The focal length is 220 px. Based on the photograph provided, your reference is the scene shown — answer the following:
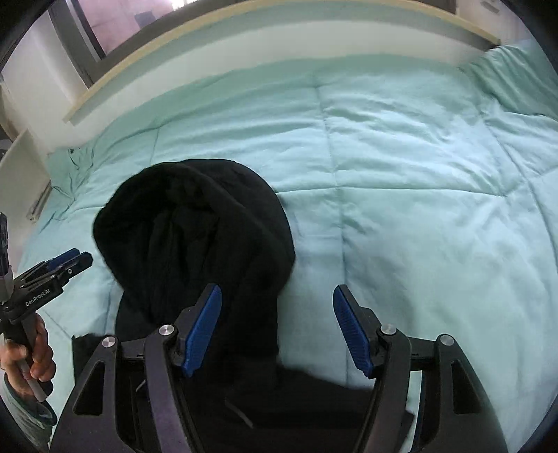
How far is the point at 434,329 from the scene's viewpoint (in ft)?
0.462

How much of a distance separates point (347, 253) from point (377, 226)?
0.042 meters

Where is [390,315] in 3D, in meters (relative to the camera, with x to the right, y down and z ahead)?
(0.099, 0.073, 0.161)

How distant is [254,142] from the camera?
28.9 centimetres

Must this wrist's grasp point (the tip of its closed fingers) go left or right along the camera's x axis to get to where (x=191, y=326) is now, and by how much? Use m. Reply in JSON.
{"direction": "left", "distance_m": 0.036}

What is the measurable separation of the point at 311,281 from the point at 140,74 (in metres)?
0.567

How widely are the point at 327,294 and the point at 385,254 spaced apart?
6.7 cm

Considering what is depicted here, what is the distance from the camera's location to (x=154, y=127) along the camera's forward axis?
0.364m

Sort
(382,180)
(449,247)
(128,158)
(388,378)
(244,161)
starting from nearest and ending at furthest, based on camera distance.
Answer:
1. (388,378)
2. (449,247)
3. (382,180)
4. (244,161)
5. (128,158)

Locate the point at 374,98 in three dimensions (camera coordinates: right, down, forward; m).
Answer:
(0.146, -0.203, 0.255)

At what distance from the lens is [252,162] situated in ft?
0.899

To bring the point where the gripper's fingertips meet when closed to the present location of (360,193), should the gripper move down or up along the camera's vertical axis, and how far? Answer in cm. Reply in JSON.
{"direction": "up", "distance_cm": 7.9}

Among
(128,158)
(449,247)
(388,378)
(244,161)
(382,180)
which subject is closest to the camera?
(388,378)

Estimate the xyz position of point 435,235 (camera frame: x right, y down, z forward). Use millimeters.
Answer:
(159, 3, 176)

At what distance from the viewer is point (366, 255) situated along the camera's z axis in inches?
7.49

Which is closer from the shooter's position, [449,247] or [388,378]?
[388,378]

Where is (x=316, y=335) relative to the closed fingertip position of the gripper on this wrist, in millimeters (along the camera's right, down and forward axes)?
(33, 55, 44)

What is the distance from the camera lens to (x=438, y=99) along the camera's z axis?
23.0 cm

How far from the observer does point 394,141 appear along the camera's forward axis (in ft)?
0.762

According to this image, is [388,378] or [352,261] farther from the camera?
[352,261]

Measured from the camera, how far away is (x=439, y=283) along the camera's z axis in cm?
15.6

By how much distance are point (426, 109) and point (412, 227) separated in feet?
0.716

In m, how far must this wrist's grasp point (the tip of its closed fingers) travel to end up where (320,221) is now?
0.110

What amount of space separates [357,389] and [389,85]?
402 mm

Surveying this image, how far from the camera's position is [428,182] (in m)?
0.200

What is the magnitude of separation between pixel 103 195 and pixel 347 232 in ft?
1.532

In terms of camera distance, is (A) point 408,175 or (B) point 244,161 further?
(B) point 244,161
